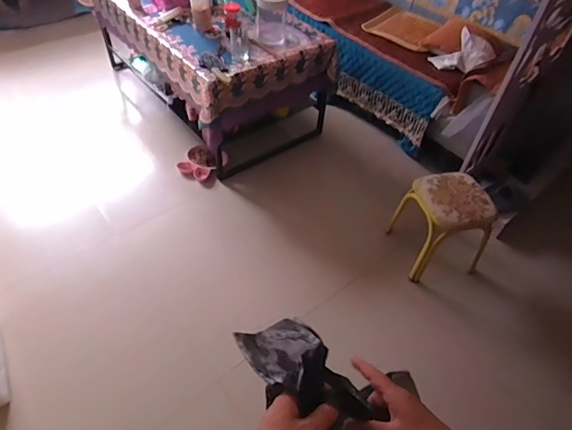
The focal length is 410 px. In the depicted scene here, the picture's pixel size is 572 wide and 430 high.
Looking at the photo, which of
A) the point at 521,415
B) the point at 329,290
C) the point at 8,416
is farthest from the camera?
the point at 329,290

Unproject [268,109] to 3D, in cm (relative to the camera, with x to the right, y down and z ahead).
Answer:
(-8.6, -51.9, 201.7)

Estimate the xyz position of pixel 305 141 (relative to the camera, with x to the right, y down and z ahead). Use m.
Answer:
(0.110, -0.411, 2.282)

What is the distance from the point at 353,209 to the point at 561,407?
1.121 meters

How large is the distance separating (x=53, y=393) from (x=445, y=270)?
1.533 m

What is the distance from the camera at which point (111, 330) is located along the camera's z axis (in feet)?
5.335

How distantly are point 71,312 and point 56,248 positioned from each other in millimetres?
305

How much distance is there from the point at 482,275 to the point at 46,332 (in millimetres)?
1714

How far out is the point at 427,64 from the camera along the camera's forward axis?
2.005 m

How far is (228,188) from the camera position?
2000 mm

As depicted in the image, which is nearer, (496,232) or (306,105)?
(496,232)

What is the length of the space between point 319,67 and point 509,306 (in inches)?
52.98

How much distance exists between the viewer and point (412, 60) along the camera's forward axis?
2011 mm

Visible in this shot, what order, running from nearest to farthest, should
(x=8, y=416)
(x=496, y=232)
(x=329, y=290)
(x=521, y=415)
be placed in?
(x=8, y=416), (x=521, y=415), (x=496, y=232), (x=329, y=290)

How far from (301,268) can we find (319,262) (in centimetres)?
9.7

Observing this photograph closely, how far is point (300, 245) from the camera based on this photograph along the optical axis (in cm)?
200.7

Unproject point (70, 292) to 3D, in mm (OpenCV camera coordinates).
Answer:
(-850, 307, 1617)

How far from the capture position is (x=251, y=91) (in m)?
1.751

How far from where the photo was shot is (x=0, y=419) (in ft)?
4.326

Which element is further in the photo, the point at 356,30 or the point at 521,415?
the point at 356,30

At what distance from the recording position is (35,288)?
158.8 cm

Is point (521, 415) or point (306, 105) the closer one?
point (521, 415)

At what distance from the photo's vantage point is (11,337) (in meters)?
1.421
